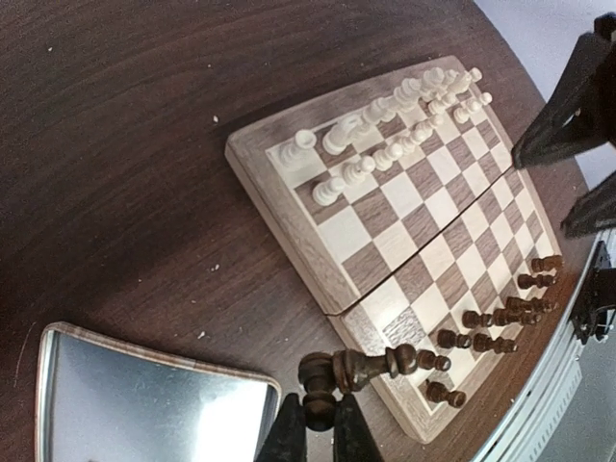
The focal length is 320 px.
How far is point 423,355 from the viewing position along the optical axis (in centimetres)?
22.7

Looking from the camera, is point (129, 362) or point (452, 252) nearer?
point (129, 362)

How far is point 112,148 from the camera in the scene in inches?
7.85

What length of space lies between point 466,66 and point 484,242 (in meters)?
0.248

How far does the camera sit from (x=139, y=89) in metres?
0.212

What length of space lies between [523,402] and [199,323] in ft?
1.220

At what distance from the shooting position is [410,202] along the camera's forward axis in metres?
0.249

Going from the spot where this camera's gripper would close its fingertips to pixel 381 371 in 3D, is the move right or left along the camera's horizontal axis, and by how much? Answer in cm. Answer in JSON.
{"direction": "right", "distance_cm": 2.0}

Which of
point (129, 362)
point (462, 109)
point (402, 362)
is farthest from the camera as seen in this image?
point (462, 109)

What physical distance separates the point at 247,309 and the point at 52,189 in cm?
17.1

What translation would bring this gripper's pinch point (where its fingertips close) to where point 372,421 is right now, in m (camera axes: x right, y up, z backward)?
(0.045, -0.096, -0.143)

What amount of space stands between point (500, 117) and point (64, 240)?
1.587 feet

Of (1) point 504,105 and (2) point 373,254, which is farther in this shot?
(1) point 504,105

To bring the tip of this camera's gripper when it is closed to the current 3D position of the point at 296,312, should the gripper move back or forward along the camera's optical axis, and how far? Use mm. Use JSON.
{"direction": "forward", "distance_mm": 137}

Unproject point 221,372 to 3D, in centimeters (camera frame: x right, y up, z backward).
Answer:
(-6.1, -8.6, -19.3)

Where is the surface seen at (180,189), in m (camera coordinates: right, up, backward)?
(-0.096, 0.036, -0.214)

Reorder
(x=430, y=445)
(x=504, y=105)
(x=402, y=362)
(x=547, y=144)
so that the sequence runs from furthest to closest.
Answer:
(x=504, y=105), (x=430, y=445), (x=547, y=144), (x=402, y=362)

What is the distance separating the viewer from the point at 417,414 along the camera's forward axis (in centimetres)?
22.3

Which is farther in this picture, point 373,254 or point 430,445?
point 430,445

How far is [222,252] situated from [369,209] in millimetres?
109

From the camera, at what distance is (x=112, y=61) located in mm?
205

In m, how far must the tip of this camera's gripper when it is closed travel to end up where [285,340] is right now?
0.134

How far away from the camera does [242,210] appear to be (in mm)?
228

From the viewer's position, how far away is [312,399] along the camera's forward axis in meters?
0.090

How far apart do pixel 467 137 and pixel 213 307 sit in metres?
0.278

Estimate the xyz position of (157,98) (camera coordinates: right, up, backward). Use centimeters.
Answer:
(-12.4, 11.0, -21.6)

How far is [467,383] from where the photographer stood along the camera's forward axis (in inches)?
9.67
